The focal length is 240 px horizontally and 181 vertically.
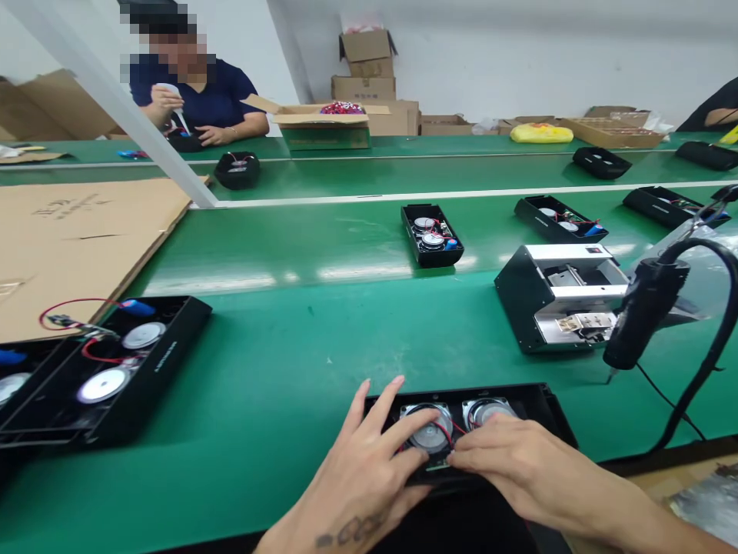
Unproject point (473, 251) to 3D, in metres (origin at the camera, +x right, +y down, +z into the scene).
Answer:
(0.262, -0.085, 0.568)

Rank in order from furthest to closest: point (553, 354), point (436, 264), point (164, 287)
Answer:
point (164, 287) → point (436, 264) → point (553, 354)

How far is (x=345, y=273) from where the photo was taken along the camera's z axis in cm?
52.2

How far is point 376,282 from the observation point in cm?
49.1

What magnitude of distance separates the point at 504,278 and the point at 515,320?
0.331ft

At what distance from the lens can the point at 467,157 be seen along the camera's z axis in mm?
1000

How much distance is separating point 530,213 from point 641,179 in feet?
3.901

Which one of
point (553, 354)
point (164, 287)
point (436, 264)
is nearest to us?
point (553, 354)

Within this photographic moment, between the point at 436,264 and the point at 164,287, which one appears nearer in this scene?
the point at 436,264

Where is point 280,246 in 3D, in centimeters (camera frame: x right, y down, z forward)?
(-20.2, -9.5, 61.3)

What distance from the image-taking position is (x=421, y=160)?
3.367 feet

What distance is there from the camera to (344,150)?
3.438 ft

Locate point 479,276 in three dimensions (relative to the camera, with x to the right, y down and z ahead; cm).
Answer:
(23.4, -0.1, 48.0)

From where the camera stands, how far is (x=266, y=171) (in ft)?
3.698

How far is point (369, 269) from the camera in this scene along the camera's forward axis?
1.738ft

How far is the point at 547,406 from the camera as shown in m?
0.249

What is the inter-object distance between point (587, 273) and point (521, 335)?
0.554 feet

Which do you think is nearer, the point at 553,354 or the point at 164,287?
the point at 553,354

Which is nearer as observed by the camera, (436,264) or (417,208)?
(436,264)

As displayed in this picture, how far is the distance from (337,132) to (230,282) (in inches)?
36.42

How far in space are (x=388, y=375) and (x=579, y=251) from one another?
37.6 centimetres

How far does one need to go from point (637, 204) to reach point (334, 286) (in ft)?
3.085

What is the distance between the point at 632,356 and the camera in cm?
25.0
